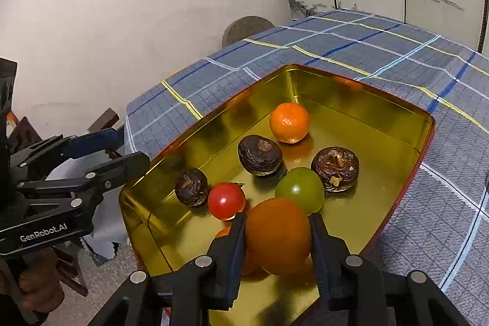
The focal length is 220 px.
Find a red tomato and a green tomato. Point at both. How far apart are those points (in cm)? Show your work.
Red tomato: at (227, 200), depth ≈ 16.8 cm
Green tomato: at (301, 185), depth ≈ 15.5 cm
Offset across the image ≈ 5.7 cm
Depth offset = 16.8 - 15.5 = 1.3 cm
Distance = sqrt(offset across the image^2 + depth offset^2) = sqrt(5.7^2 + 1.3^2) = 5.8 cm
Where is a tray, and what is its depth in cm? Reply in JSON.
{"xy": [389, 133], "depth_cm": 20.4}
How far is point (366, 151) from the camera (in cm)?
20.2
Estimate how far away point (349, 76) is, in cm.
29.0
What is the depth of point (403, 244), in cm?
13.9
